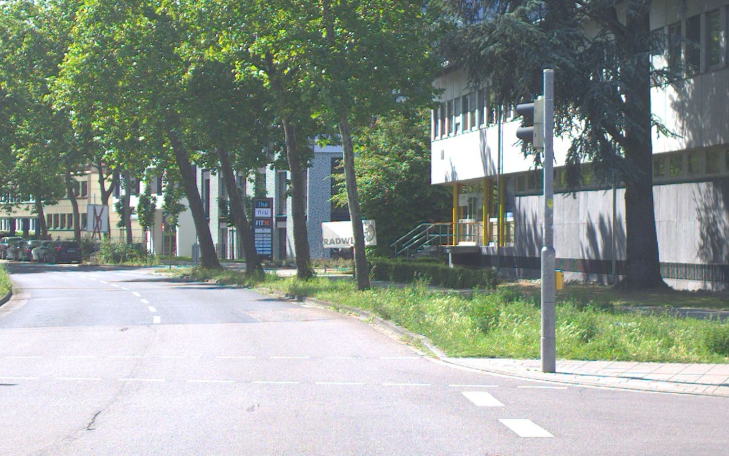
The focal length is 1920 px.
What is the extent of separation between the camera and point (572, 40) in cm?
4393

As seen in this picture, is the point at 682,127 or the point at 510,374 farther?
the point at 682,127

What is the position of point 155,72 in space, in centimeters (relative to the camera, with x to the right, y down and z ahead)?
(-749, -554, 6892)

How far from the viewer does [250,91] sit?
213ft

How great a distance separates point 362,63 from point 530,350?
18.3m

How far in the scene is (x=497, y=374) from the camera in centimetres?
2066

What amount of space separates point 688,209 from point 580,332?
29922 millimetres

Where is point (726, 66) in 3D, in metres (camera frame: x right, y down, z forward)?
(9.27, -4.11, 49.40)

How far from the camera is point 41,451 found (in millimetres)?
12928

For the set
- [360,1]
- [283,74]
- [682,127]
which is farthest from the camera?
[283,74]

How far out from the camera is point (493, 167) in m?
76.3

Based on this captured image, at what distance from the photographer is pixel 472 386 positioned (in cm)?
1938

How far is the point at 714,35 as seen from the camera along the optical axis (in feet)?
165

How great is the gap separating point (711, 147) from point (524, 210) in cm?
2298

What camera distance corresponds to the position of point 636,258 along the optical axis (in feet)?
193

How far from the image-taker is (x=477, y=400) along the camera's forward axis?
17762 millimetres

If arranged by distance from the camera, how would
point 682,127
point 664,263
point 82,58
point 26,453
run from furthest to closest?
point 82,58 → point 664,263 → point 682,127 → point 26,453

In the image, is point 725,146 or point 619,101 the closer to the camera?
point 619,101

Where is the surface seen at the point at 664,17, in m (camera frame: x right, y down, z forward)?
(7.38, -5.15, 47.36)

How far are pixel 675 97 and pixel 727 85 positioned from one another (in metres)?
4.24

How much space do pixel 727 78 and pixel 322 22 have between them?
42.3 feet

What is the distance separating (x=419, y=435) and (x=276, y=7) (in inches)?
1129
